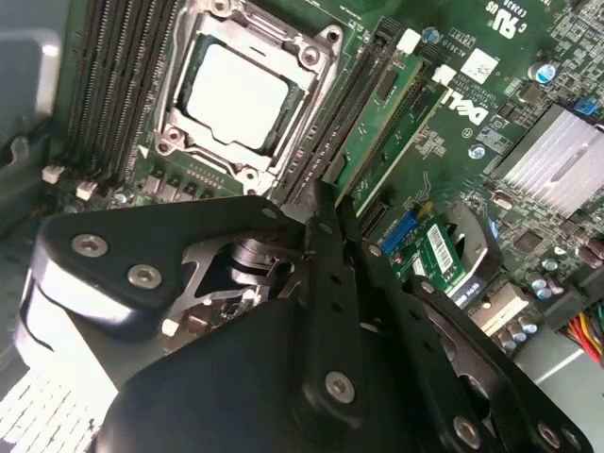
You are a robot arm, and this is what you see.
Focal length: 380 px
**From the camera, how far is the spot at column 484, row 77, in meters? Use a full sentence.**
The spot at column 484, row 77 is at a depth of 0.176 meters.

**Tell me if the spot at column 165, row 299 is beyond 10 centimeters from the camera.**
no

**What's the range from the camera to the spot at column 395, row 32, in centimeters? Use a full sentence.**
The camera is separated from the spot at column 395, row 32 by 16.5 centimeters.

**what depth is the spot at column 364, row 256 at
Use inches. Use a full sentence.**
The spot at column 364, row 256 has a depth from the camera of 5.1 inches.

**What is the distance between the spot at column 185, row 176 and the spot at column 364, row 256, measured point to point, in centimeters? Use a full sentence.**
The spot at column 185, row 176 and the spot at column 364, row 256 sit about 13.3 centimeters from each other.

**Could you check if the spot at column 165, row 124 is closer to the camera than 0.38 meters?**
yes

